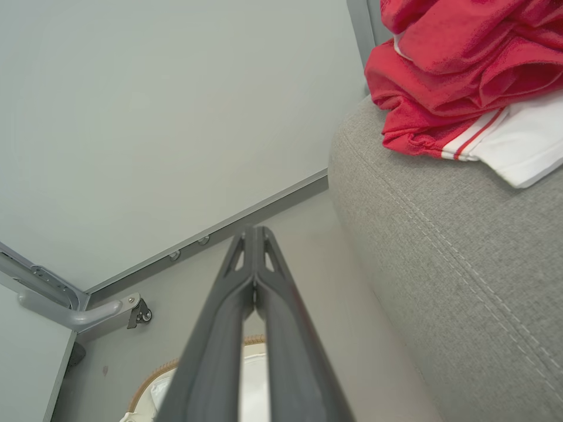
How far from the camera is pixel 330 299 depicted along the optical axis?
589 millimetres

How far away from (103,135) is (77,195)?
177mm

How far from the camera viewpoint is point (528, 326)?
172 mm

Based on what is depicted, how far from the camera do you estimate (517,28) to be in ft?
0.64

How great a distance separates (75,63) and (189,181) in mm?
324

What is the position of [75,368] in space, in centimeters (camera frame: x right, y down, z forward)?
(-57.9, 44.9, 73.2)

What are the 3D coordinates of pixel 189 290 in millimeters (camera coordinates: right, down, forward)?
(-251, 218, 762)

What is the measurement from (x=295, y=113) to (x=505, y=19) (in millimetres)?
475

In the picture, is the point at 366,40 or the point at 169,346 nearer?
the point at 366,40

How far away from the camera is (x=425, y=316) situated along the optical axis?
238mm

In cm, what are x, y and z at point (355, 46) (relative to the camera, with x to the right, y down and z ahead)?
(14.8, -32.9, 59.1)

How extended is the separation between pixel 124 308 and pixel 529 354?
788mm

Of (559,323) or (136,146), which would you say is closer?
(559,323)

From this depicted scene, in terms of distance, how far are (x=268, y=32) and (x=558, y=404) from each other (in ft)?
1.97

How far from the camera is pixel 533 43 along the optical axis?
0.20 m

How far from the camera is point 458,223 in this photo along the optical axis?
0.723ft

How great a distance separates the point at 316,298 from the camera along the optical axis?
0.60 metres

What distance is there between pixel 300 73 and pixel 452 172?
44.5 centimetres

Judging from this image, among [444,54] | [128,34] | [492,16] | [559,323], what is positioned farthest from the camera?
[128,34]

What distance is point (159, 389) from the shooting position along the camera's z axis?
43.8 centimetres

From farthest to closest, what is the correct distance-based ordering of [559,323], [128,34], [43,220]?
[43,220], [128,34], [559,323]

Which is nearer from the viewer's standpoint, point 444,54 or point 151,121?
point 444,54

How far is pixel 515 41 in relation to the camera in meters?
0.20
